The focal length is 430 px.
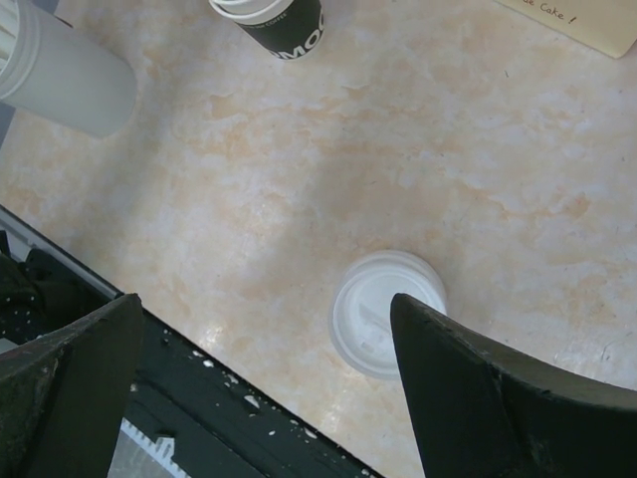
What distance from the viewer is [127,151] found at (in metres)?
0.503

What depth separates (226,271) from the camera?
44.8 centimetres

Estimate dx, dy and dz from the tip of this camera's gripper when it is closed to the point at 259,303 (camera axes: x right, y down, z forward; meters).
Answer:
(-0.043, 0.044, 0.287)

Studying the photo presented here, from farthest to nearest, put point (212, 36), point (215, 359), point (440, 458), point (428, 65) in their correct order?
point (212, 36)
point (215, 359)
point (428, 65)
point (440, 458)

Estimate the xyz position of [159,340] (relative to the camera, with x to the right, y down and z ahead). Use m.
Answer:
(-0.177, 0.113, 0.463)

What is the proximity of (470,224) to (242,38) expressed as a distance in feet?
1.020

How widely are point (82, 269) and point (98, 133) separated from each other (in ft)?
0.554

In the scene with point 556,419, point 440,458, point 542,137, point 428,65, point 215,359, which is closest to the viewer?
point 556,419

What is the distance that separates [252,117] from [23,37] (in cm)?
22.4

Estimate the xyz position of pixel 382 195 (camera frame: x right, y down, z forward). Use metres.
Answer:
(0.058, -0.040, 0.407)

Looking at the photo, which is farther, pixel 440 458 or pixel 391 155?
pixel 391 155

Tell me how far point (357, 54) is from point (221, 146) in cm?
16.9

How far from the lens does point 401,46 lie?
415 mm

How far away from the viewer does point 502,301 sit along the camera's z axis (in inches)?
14.55

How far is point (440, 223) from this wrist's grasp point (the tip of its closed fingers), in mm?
274

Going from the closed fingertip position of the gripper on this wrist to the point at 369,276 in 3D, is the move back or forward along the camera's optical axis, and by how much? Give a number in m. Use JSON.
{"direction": "forward", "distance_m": 0.203}

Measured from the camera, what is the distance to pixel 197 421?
1.435 feet

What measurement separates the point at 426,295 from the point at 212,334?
23.1 cm

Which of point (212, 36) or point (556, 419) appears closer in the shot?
point (556, 419)

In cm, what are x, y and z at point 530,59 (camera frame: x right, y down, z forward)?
(17.9, -15.2, 38.0)

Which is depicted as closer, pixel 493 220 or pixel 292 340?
pixel 493 220

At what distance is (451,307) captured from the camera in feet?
1.249

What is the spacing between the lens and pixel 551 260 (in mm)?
362

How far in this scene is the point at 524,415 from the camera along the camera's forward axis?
7.4 centimetres

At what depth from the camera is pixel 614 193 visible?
35.3 centimetres

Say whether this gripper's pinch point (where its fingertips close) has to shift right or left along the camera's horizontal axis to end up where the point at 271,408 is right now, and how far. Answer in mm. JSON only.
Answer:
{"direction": "left", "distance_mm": 29}

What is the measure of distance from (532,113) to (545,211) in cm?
8.4
